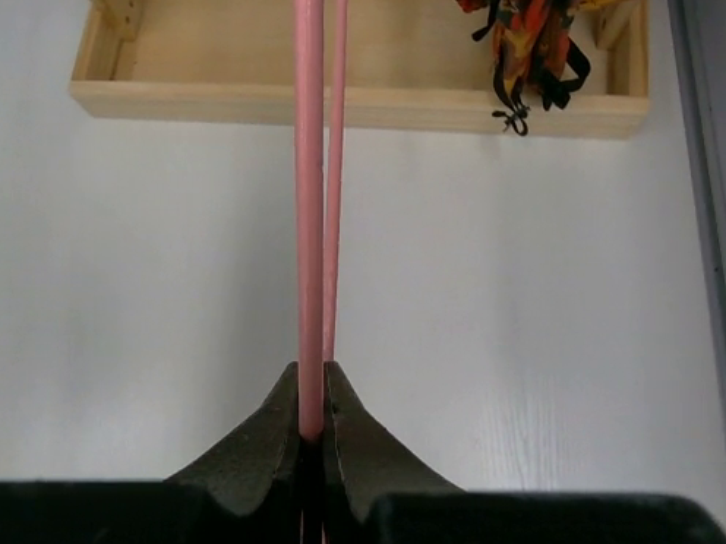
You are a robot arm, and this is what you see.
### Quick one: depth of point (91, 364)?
About 22.0 in.

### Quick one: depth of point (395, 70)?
About 24.0 in.

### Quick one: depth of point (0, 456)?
About 21.3 in.

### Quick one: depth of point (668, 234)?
About 21.4 in.

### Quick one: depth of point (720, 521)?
About 18.7 in.

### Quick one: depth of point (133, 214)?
About 23.6 in.

